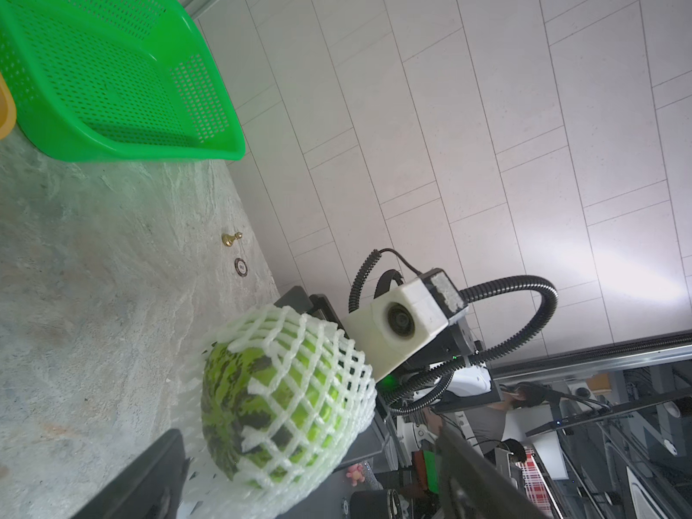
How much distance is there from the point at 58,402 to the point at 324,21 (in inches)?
28.53

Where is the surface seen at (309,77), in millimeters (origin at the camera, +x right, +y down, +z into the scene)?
(-85, -370, 642)

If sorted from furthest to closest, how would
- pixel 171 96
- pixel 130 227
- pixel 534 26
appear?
1. pixel 534 26
2. pixel 171 96
3. pixel 130 227

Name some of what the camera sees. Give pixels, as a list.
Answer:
- white diamond-mesh foam net (305, 334)

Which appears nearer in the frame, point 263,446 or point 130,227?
point 263,446

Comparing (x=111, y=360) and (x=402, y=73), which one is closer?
(x=111, y=360)

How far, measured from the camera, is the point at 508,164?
630 millimetres

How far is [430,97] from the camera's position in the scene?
2.034 ft

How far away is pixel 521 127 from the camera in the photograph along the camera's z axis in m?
0.609

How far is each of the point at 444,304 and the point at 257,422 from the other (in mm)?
118

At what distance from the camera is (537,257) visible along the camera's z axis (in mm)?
664

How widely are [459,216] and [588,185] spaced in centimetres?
22.2

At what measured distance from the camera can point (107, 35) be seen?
415 millimetres

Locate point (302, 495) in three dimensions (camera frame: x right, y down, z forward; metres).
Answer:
(-0.018, 0.092, 0.115)

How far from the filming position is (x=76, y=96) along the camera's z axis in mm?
342

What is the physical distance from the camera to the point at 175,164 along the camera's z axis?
1.593 ft

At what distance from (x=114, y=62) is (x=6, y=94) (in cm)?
26.4

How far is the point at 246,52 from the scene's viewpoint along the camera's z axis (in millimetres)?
646
